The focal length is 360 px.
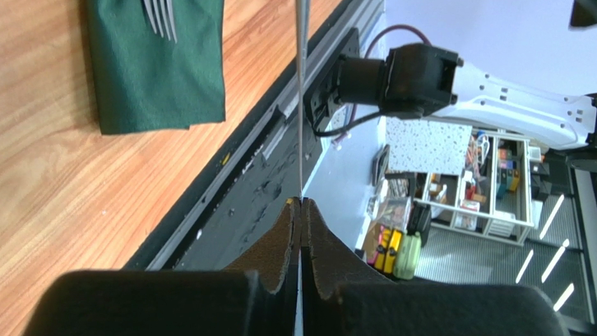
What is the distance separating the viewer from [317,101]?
0.43 m

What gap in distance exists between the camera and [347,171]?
25.55 inches

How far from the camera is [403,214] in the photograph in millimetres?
866

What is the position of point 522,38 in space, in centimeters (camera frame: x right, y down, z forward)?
(41.5, -24.1, 64.3)

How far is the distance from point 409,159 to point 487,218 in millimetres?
1891

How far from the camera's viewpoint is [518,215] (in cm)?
393.5

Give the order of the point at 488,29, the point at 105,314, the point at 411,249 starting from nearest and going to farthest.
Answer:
the point at 105,314 < the point at 488,29 < the point at 411,249

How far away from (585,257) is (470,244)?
43.89 inches

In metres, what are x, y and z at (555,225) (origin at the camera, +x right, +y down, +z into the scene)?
(2.849, 0.638, 3.866)

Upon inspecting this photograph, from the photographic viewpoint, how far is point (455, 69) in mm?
417

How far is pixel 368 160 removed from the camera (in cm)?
80.1

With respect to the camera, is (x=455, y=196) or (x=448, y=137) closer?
(x=448, y=137)

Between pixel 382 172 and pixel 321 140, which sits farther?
pixel 382 172

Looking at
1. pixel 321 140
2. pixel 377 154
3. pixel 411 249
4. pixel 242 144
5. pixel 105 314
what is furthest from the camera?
pixel 411 249

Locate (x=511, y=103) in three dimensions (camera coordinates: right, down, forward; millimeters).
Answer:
(260, -79, 425)

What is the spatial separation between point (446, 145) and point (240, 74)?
2.48 meters

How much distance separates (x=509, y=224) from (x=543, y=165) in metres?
0.91

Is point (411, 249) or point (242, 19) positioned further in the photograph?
point (411, 249)

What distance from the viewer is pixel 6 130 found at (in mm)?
146

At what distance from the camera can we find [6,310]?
159mm

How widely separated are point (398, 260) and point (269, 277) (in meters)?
4.17

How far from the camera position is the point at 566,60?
0.64m

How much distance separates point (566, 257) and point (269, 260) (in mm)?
4740
